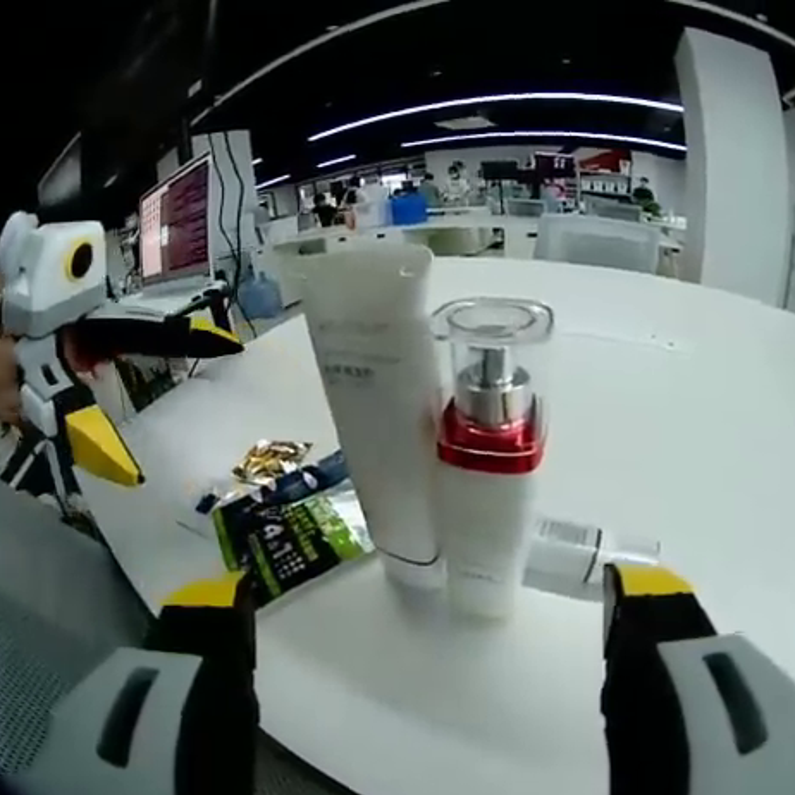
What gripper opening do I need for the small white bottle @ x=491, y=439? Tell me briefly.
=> That'd be about 1.4 in.
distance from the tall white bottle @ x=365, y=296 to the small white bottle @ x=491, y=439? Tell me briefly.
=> ~2.5 in
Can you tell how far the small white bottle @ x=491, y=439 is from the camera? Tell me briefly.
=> The small white bottle @ x=491, y=439 sits about 4.6 in away.
